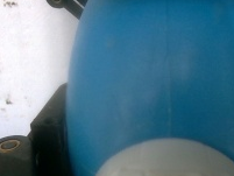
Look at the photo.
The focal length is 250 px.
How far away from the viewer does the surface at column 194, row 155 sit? About 6.0 centimeters.
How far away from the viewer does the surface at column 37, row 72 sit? About 29.9 centimeters.
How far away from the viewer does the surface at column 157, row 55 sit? About 7.0 centimeters.
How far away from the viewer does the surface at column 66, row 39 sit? About 27.9 centimeters.
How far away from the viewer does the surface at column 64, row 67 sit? About 29.2 centimeters.
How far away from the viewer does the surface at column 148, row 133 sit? About 6.8 centimeters.
